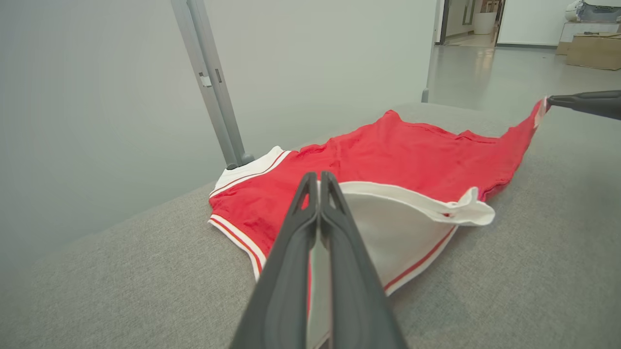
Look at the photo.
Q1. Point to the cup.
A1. The camera can't see the cup from here.

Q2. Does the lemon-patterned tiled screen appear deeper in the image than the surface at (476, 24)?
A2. I'd need a view that shows the lemon-patterned tiled screen, and this one doesn't.

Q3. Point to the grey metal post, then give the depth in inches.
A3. (208, 82), 24.0 inches

